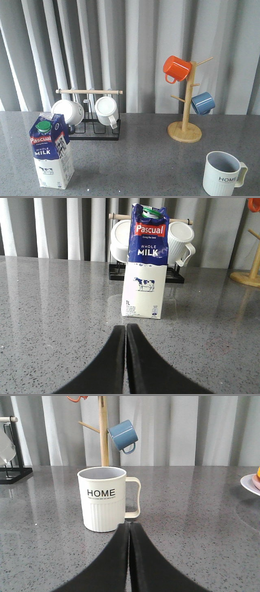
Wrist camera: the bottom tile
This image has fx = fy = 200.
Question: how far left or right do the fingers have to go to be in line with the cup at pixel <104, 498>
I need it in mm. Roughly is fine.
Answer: Close to 43 mm left.

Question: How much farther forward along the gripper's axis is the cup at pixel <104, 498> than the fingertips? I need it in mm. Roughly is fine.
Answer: 194 mm ahead.

